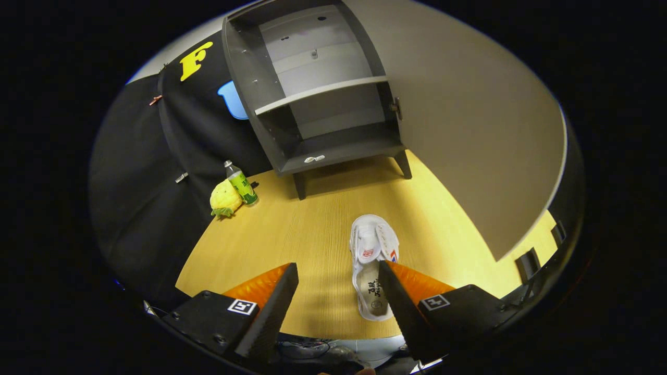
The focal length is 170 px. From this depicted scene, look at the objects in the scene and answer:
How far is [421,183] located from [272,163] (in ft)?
1.290

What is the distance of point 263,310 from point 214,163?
98.5 centimetres

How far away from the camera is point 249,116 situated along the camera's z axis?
1.068 feet

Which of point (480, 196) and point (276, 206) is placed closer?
point (480, 196)

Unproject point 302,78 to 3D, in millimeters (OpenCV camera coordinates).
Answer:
(-134, -490, 482)

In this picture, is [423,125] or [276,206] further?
[276,206]

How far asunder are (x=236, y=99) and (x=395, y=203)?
815mm

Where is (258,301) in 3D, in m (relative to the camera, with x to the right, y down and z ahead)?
(-0.048, 0.074, 0.074)

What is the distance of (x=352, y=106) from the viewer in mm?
551

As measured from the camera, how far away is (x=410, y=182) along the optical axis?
424 mm

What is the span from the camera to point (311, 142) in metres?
0.578

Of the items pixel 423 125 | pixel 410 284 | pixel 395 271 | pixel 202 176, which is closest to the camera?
pixel 410 284

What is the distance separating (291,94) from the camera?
1.719 ft

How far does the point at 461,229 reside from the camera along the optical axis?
0.264m

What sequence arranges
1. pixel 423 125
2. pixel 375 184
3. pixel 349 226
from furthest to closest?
1. pixel 375 184
2. pixel 349 226
3. pixel 423 125

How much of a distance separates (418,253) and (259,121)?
47.6cm

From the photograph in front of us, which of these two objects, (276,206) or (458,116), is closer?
(458,116)

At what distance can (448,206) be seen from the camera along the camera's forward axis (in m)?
0.320

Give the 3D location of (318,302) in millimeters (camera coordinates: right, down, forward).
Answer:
(-36, 216, 240)

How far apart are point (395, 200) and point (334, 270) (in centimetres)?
22.8

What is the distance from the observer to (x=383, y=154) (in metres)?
0.386

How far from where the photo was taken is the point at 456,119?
0.135 meters

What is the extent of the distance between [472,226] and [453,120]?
24.5 centimetres
